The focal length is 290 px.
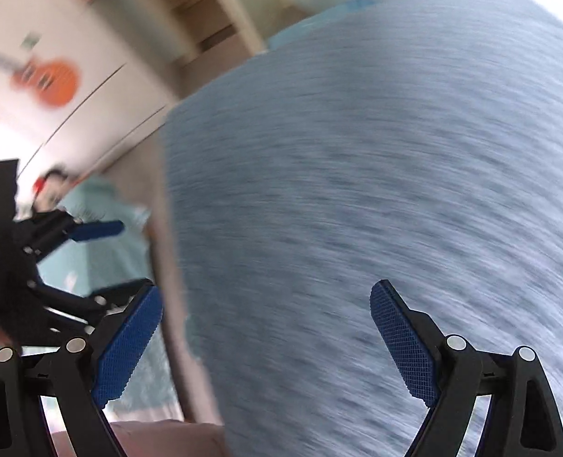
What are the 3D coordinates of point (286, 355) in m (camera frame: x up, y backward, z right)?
(-0.092, -0.192, 0.004)

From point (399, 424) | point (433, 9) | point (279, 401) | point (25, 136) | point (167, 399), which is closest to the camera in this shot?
point (399, 424)

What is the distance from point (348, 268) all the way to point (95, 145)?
1.765 metres

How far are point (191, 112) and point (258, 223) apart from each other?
18.8 cm

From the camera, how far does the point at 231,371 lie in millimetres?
199

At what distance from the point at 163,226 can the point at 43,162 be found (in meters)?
1.054

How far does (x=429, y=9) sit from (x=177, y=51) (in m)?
1.794

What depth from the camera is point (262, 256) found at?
22.7 centimetres

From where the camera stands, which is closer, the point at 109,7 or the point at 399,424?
the point at 399,424

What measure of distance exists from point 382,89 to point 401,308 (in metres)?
0.229

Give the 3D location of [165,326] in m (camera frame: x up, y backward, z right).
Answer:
(-0.406, -1.044, -0.462)

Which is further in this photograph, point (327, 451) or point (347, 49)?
point (347, 49)

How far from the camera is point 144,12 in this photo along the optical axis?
117.4 cm

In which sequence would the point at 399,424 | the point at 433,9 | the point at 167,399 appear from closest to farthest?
the point at 399,424
the point at 433,9
the point at 167,399

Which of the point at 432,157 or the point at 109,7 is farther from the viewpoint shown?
the point at 109,7

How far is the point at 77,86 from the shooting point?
1.054 m

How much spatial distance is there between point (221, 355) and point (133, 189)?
4.563ft

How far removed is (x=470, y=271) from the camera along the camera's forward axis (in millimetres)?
171

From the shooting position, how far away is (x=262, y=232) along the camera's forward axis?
23.5cm

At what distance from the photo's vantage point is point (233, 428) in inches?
7.25

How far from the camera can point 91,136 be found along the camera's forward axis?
4.416 feet

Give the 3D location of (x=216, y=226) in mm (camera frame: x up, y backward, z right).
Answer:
(1, -252, -58)

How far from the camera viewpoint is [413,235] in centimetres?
19.4
